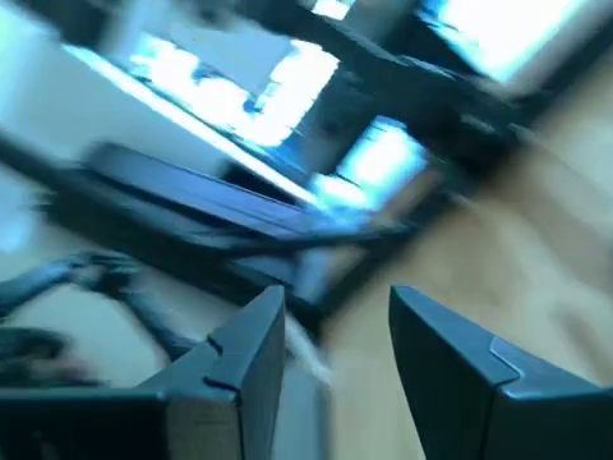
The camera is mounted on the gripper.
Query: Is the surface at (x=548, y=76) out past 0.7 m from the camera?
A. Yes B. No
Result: B.
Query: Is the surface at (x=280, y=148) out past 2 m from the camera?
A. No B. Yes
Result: B.
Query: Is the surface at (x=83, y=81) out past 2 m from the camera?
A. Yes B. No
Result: A.
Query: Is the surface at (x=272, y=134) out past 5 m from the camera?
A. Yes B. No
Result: B.
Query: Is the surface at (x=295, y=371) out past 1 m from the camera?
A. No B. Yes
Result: A.
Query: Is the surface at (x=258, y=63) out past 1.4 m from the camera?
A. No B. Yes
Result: B.
